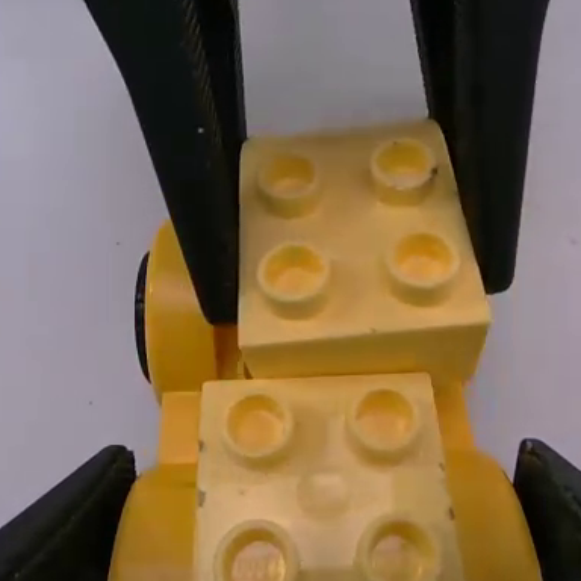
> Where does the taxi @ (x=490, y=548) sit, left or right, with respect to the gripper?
right
